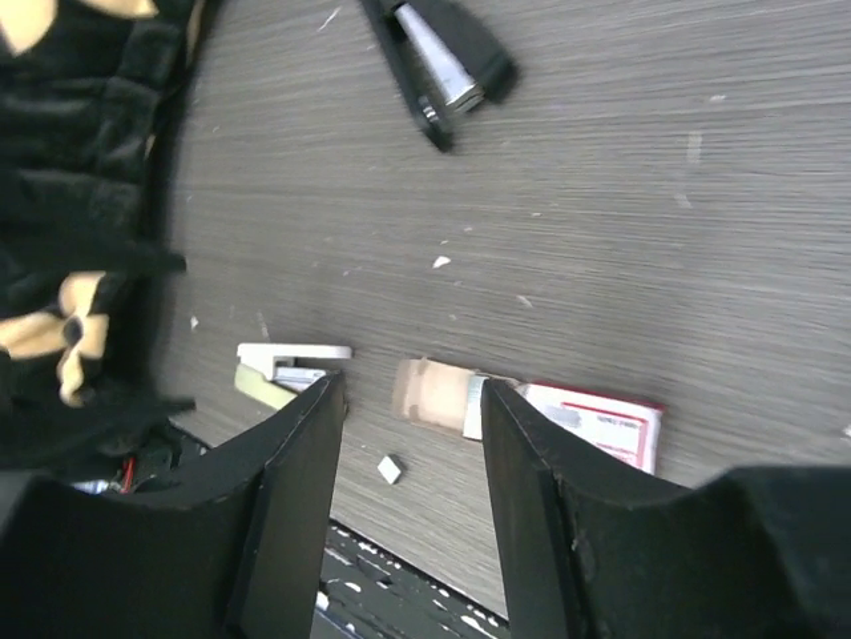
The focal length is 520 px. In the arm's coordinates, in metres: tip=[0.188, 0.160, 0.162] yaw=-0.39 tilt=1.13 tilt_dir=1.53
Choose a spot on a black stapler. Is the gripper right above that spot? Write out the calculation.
Black stapler: pixel (435, 36)
Where the gripper would land: (580, 393)
Offset right in the picture ≈ -0.073 m
Offset up in the picture ≈ 0.221 m
Picture right, in the arm's axes = (cos(yaw), sin(yaw)) = (cos(-0.39), sin(-0.39)) = (0.925, -0.380)
Picture up, in the arm's axes = (-sin(yaw), cos(yaw)) = (0.380, 0.925)
Move = offset right × picture right + offset up × picture up = -0.073 × (0.925, -0.380) + 0.221 × (0.380, 0.925) = (0.016, 0.232) m
Target = tip + move = (0.188, 0.160) + (0.016, 0.232) = (0.204, 0.392) m
Distance to move = √(0.016² + 0.232²) = 0.233 m
Lined up (within 0.02 m)? 0.233 ≥ 0.02, so no
